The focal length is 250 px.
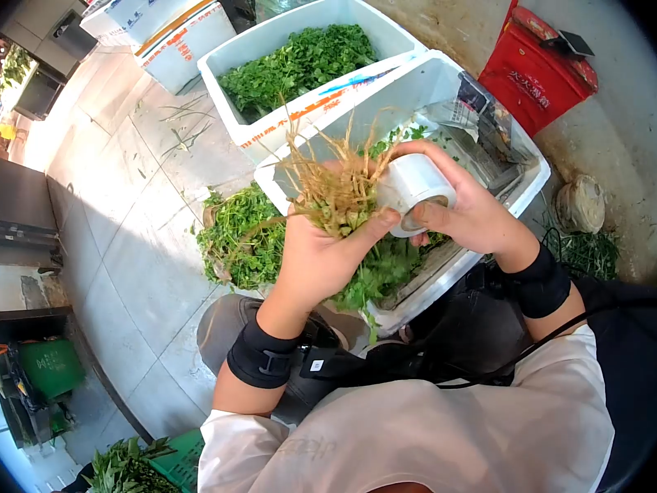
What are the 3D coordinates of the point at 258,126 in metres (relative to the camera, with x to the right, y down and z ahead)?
(-0.160, -0.275, 0.519)

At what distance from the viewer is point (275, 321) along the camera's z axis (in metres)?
0.23

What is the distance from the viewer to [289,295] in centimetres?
22.0

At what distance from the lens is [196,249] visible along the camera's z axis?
0.82m

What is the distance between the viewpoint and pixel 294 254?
8.23 inches

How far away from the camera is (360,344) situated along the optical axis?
718mm

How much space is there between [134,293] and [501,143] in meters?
1.38

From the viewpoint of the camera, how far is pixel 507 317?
289 millimetres

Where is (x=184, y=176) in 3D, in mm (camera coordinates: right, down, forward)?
(-551, -268, 829)

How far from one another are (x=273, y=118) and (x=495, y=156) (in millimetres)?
607

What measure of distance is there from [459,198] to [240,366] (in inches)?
11.12

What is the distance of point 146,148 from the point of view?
2.782 feet

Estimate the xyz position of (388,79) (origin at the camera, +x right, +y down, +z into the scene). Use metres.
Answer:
(0.139, -0.380, 0.471)

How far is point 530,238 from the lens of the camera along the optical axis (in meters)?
0.20

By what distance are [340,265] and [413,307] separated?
309 millimetres

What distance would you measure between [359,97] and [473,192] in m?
0.42

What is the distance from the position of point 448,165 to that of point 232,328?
31.0 cm

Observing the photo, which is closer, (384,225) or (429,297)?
(384,225)

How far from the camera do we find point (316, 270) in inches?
8.23
